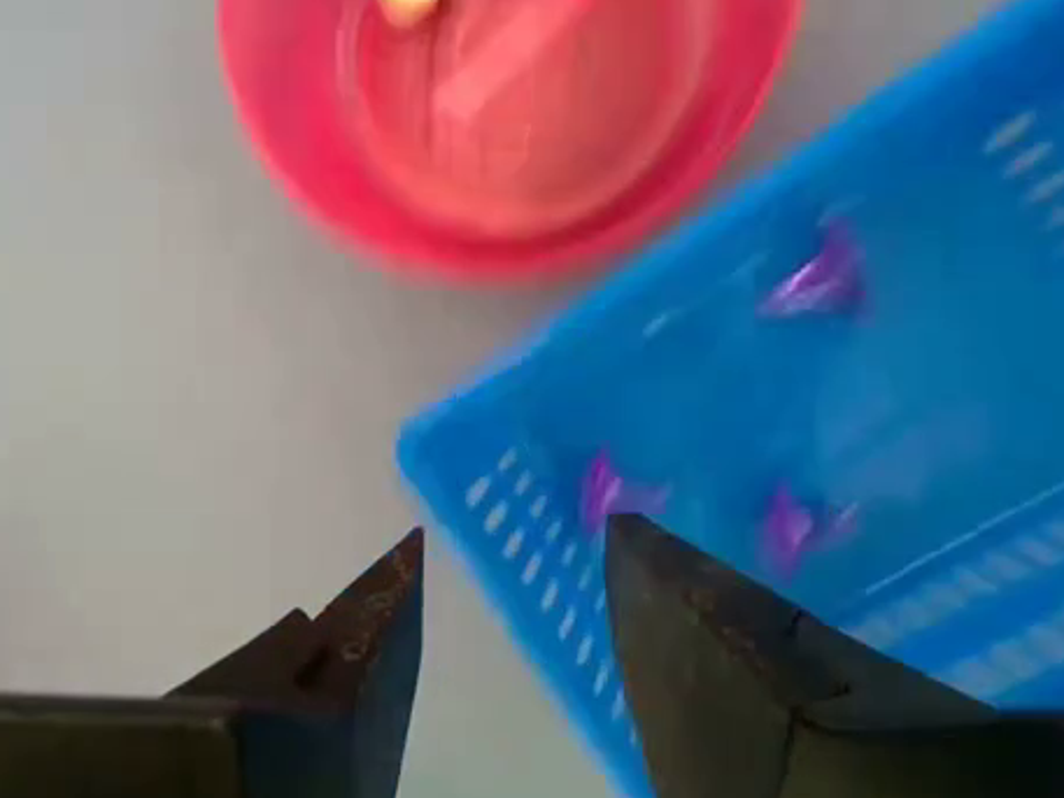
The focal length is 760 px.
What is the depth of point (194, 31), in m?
0.212
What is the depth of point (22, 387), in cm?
23.7
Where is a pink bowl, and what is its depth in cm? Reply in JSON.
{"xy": [508, 189], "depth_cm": 19.5}
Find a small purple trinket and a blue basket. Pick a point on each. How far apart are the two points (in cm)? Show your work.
Small purple trinket: pixel (825, 285), depth ≈ 18.1 cm
Blue basket: pixel (955, 410), depth ≈ 18.0 cm
Gap in the image plane ≈ 4.3 cm
Depth gap = 18.1 − 18.0 = 0.1 cm
Straight-line distance = √(gap in the image plane² + depth gap²) = √(4.3² + 0.1²) = 4.3 cm
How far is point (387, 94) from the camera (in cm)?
19.9
